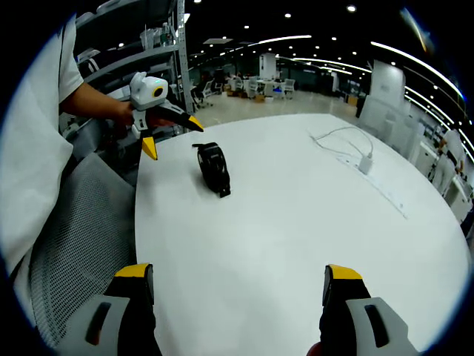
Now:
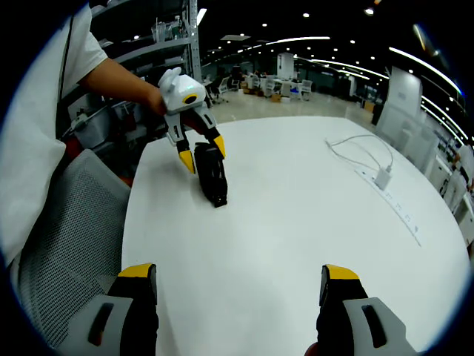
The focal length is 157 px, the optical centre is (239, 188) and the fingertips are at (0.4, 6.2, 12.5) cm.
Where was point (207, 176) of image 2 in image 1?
[210, 171]
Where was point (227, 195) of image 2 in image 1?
[230, 186]
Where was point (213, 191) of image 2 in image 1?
[218, 184]
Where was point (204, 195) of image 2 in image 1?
[208, 188]
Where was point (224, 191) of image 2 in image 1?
[227, 183]
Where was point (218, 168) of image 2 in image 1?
[221, 162]
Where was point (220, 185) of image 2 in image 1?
[223, 178]
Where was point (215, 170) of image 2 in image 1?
[219, 164]
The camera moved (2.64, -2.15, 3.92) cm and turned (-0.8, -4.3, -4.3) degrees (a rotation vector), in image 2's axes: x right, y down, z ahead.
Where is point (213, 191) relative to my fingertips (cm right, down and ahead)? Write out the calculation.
Match in image 1: (218, 184)
Lens distortion: small
Without the rotation = (218, 184) rotated by (0.8, 4.3, 4.3) degrees = (230, 181)
Parallax in x = 230 − 213 = 17 px
Pixels from centre = 230 − 239 = -9 px
Depth = (focal length × move right − pixels from centre × move ahead) / parallax = (157 × 2.64 − (-9) × 3.92) / 17 = (414.48 − (-35.28)) / 17 = 449.76 / 17 = 26.5 cm
Right of the camera = (x − centre x) × depth / focal length = (213 − 239) × 26.5 / 157 = -4.4 cm
Down from the camera = (y − centre y) × depth / focal length = (191 − 188) × 26.5 / 157 = 0.5 cm
From the fingertips = (right, down, depth) − fingertips = (-4.4, 0.5, 26.5) − (0.4, 6.2, 12.5) = (-4.8, -5.7, 14.0) cm
Between the fingers? no
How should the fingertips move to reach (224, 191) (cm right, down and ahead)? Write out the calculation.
Match in image 1: (227, 183)
Lens distortion: small
Without the rotation = (227, 183) rotated by (0.8, 4.3, 4.3) degrees = (239, 180)
Parallax in x = 239 − 224 = 15 px
Pixels from centre = 239 − 239 = 0 px
Depth = (focal length × move right − pixels from centre × move ahead) / parallax = (157 × 2.64 − 0 × 3.92) / 15 = (414.48 − 0) / 15 = 414.48 / 15 = 27.6 cm
Right of the camera = (x − centre x) × depth / focal length = (224 − 239) × 27.6 / 157 = -2.6 cm
Down from the camera = (y − centre y) × depth / focal length = (191 − 188) × 27.6 / 157 = 0.5 cm
From the fingertips = (right, down, depth) − fingertips = (-2.6, 0.5, 27.6) − (0.4, 6.2, 12.5) = (-3.0, -5.7, 15.1) cm
Between the fingers? no
